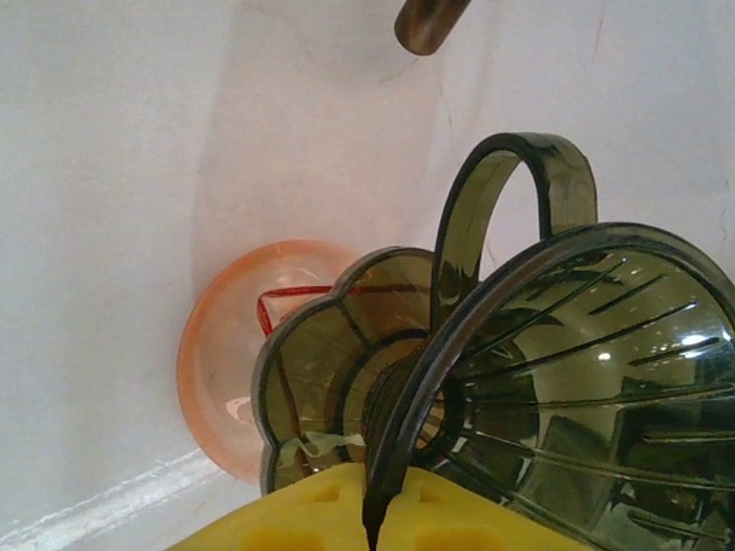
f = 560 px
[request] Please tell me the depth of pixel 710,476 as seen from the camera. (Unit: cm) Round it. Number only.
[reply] 13
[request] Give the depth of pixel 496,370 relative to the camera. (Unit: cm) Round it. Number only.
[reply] 15
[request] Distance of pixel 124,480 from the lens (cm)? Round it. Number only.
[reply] 21
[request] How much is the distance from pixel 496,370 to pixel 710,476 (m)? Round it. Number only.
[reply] 0.05
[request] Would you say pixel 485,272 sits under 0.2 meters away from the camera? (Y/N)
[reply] N
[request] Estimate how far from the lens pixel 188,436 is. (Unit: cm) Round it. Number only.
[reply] 23
